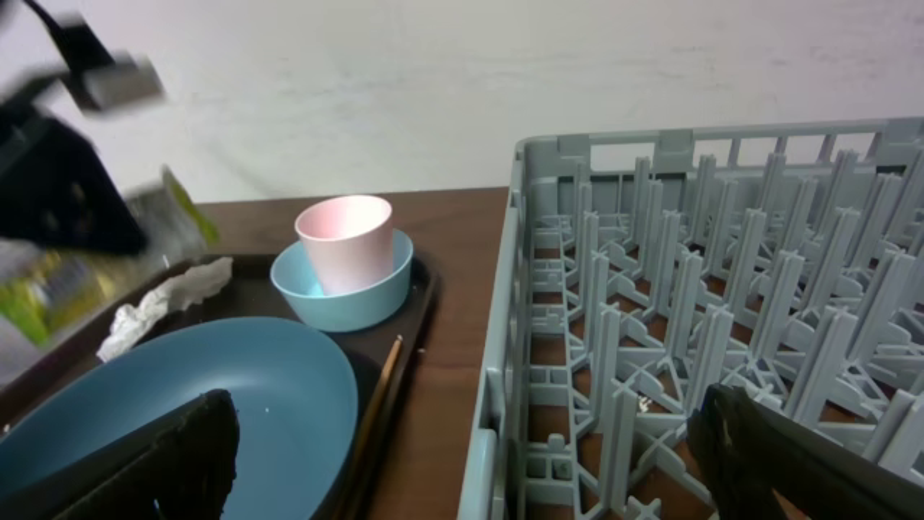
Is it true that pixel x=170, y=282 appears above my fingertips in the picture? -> yes
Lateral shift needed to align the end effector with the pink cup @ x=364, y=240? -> 2.8in to the left
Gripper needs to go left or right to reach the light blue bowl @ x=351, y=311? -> left
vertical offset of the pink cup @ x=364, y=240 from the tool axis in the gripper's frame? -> 2.4in down
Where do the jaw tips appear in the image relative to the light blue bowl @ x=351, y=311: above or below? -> below
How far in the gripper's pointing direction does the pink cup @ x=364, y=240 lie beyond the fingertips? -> 9.7in
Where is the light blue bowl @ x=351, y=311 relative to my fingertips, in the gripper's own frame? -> 3.3in to the left, 4.6in down, 9.4in forward
